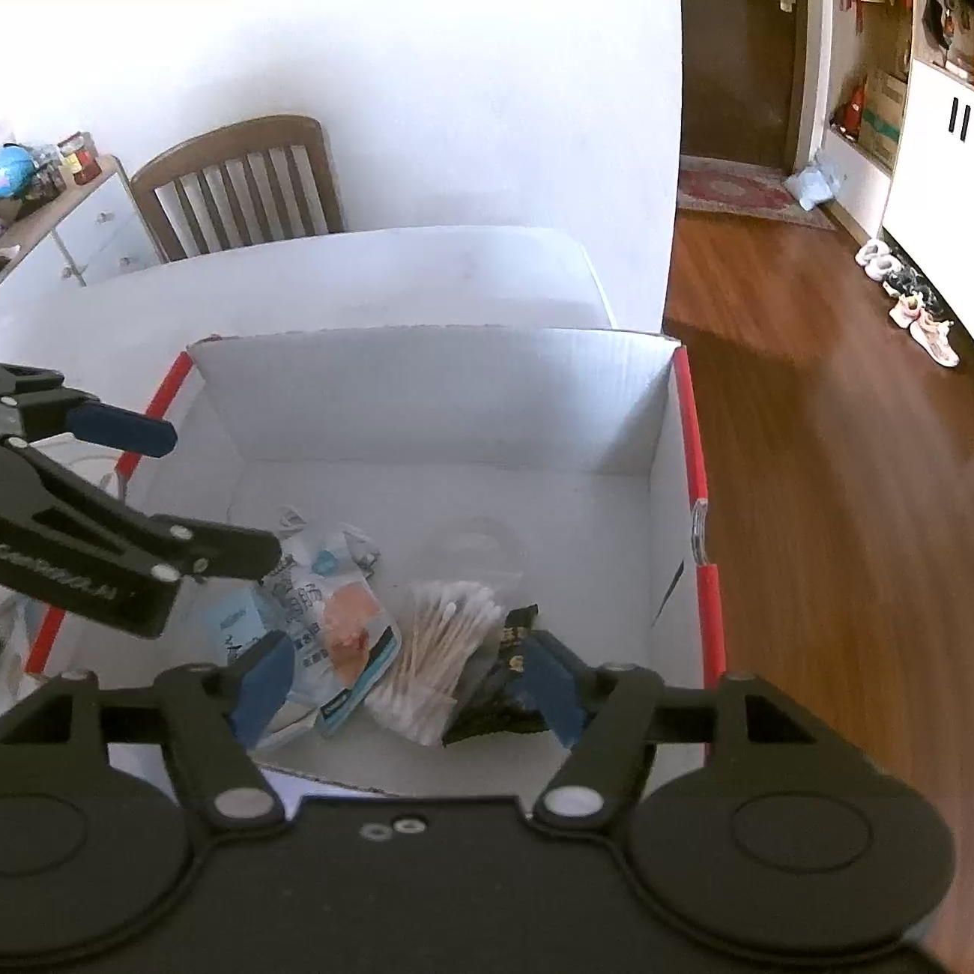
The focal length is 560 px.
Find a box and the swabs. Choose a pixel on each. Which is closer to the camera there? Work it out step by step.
Box: pixel (423, 404), depth ≈ 30.1 cm
Swabs: pixel (446, 637), depth ≈ 23.4 cm
Depths: 23.4 < 30.1
Closer: swabs
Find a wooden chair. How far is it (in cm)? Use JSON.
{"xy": [243, 187], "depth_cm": 102.6}
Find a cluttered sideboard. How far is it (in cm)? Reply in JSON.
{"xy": [55, 231], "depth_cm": 87.9}
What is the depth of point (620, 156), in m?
0.930
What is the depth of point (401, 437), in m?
0.324
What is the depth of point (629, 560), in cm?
27.9
